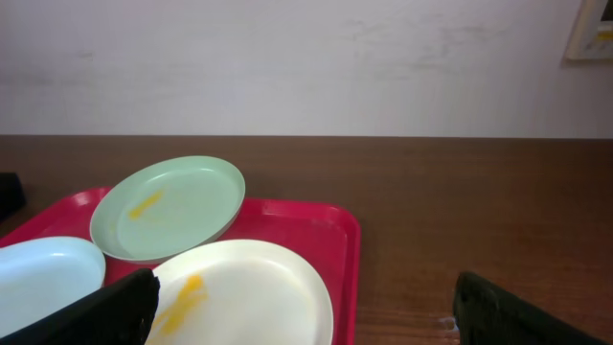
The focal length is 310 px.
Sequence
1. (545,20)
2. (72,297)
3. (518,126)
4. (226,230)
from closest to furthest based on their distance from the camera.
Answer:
(72,297) → (226,230) → (545,20) → (518,126)

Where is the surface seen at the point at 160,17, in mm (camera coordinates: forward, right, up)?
(562, -261, 280)

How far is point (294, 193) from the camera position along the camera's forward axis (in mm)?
454

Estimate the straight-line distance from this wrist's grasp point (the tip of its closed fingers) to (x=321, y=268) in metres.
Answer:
0.24

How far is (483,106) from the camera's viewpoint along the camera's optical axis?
22.64 inches

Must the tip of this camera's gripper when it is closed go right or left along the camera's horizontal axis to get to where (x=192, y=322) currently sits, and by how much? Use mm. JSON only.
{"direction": "left", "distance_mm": 98}

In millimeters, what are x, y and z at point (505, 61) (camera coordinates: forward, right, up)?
(535, 350, 190)

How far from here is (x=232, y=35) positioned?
564 millimetres

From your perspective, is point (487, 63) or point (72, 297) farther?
point (487, 63)

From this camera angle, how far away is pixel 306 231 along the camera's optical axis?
0.38 metres

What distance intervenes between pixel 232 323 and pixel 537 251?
32.4 cm

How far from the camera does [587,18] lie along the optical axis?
0.48 metres

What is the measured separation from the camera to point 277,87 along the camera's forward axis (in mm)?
600

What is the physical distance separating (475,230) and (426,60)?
324mm

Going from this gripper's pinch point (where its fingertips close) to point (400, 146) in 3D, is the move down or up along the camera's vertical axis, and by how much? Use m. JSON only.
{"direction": "up", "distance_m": 0.082}

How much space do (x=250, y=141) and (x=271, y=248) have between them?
340 millimetres

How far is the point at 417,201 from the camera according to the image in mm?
421

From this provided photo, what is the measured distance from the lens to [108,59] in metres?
0.61

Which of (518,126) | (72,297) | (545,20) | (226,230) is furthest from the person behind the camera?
(518,126)

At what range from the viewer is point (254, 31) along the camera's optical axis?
1.825 feet

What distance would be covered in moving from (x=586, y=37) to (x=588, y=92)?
3.89 inches

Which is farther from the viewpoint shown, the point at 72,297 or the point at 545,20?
the point at 545,20

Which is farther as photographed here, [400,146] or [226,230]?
[400,146]

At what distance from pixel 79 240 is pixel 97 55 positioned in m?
0.43

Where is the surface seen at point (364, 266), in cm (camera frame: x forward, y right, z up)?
(32.3, 6.3, -9.9)

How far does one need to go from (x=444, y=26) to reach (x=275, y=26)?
29.0 cm

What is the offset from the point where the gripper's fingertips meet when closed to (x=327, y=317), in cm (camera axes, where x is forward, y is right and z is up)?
(16.3, 2.0, -8.7)
